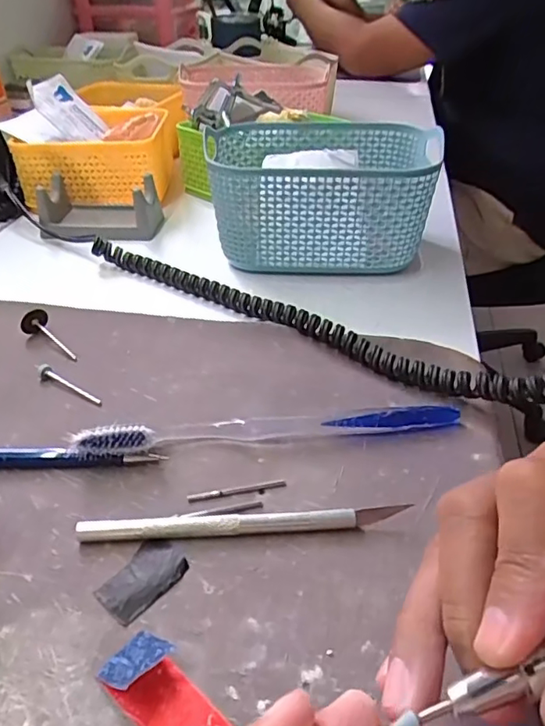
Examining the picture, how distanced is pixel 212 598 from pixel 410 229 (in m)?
0.29

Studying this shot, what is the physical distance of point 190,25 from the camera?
930 millimetres

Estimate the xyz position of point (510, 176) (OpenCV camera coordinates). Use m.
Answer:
(0.457, -0.358, 1.071)

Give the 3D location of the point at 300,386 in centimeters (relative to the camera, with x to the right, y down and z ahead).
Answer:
(1.6, 1.3, 31.3)

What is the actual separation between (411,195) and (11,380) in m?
0.28

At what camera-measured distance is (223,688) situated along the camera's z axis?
0.18 meters

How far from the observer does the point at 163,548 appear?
0.23 metres

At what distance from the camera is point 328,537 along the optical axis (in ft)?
0.77

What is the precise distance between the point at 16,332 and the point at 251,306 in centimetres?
15.2

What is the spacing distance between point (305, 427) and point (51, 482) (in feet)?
0.40

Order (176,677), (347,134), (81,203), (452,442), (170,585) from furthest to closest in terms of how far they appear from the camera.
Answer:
(81,203), (347,134), (452,442), (170,585), (176,677)

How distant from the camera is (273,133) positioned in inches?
18.07

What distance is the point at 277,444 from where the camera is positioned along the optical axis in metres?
0.28

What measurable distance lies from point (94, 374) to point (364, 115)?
962 millimetres

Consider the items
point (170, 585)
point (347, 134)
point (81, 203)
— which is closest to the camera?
point (170, 585)

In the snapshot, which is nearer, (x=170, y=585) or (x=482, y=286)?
(x=170, y=585)

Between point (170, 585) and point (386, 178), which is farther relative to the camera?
point (386, 178)

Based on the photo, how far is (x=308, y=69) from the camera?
0.68 m

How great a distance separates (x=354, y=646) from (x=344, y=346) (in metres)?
0.18

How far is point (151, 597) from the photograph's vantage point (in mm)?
210

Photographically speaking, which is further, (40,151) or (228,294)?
(40,151)

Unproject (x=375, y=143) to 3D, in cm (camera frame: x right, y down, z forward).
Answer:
(8.6, -18.2, 46.3)

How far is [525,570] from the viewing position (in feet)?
0.43
